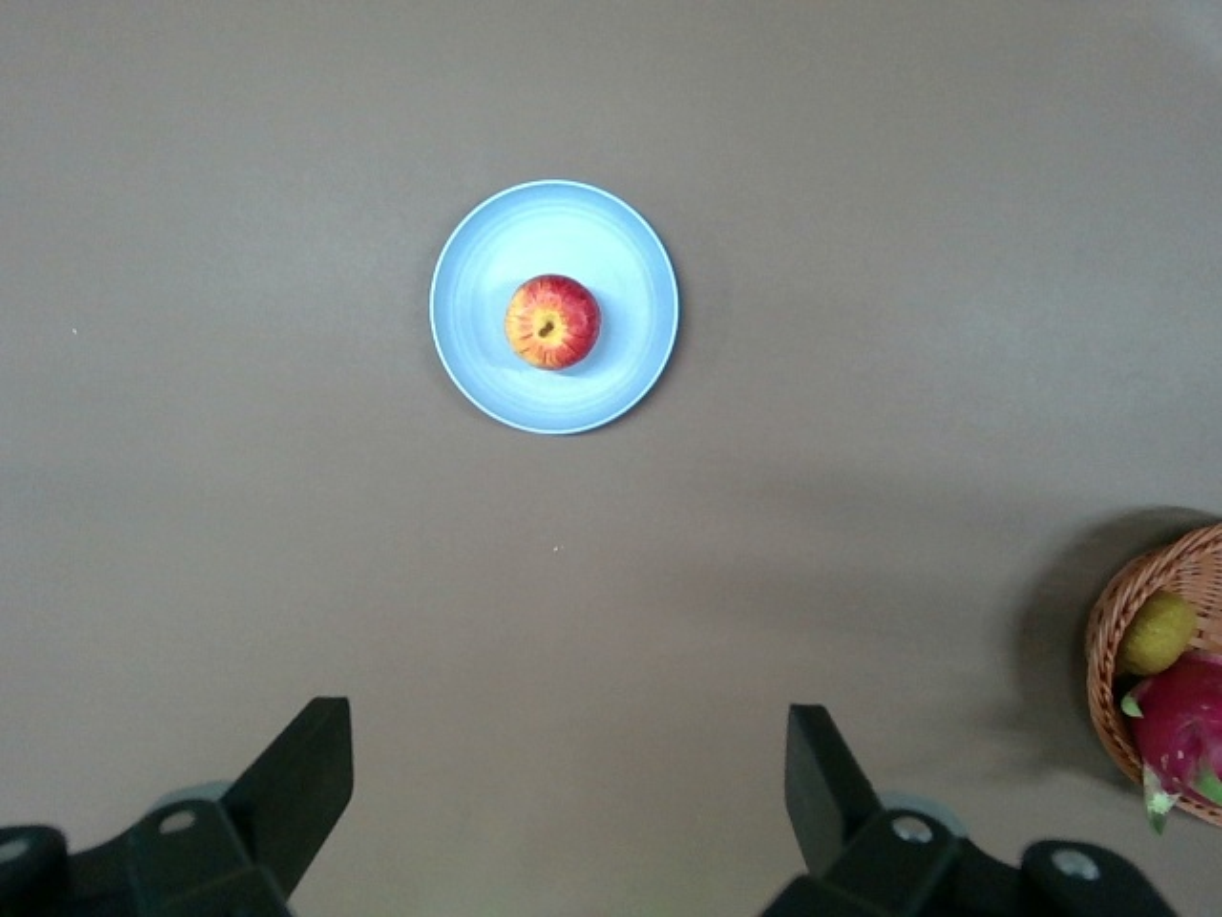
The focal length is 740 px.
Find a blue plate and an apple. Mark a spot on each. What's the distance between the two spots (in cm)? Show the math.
Blue plate: at (629, 365), depth ≈ 60.5 cm
Apple: at (550, 321), depth ≈ 55.0 cm
Gap across the image ≈ 6.4 cm
Depth gap = 60.5 - 55.0 = 5.5 cm
Distance = √(gap across the image² + depth gap²) = √(6.4² + 5.5²) = 8.4 cm
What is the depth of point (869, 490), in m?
0.625
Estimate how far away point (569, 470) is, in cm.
63.2
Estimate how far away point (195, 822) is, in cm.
10.4
